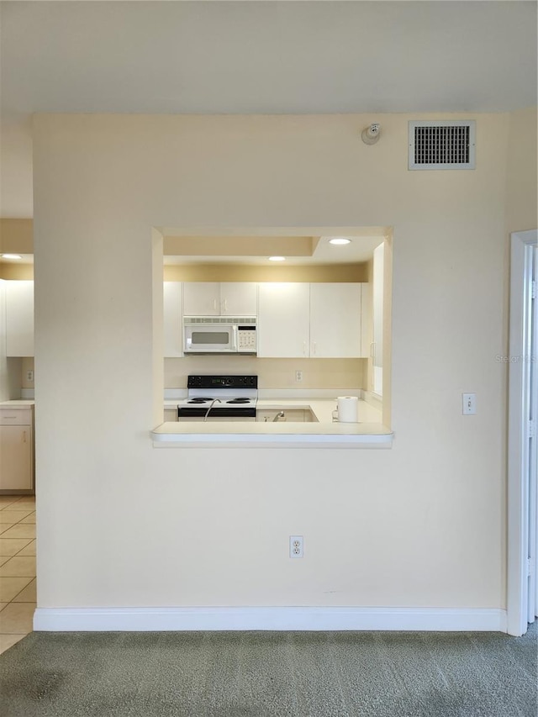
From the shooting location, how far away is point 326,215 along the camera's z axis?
2158 millimetres

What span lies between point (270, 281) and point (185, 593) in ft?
10.3

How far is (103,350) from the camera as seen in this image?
2.17 metres

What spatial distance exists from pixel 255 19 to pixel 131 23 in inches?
18.0

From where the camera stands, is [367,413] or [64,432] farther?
[367,413]

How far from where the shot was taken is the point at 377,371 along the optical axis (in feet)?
12.3

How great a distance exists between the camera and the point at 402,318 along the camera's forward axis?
2.16 meters

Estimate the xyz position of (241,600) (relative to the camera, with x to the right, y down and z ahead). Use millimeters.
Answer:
(-142, 1262, 2158)

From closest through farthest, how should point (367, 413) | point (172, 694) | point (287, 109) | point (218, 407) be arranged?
point (172, 694) < point (287, 109) < point (367, 413) < point (218, 407)

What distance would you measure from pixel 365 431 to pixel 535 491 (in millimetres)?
956

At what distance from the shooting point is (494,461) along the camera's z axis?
7.11ft

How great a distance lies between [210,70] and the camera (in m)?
1.77

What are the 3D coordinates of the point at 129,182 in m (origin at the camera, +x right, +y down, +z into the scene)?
(-0.73, -0.91, 2.15)

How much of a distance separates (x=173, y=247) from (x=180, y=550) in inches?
107

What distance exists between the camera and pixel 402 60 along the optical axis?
5.63 ft

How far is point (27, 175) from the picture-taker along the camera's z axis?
2.84m

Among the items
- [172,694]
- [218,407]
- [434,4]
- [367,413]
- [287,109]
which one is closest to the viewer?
[434,4]

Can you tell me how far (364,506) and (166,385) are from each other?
3066mm

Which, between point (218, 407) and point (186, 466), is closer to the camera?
point (186, 466)

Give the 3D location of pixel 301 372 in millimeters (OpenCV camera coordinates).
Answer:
(367, 162, 4691)

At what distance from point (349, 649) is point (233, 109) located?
271 centimetres

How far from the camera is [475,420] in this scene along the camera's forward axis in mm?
2168
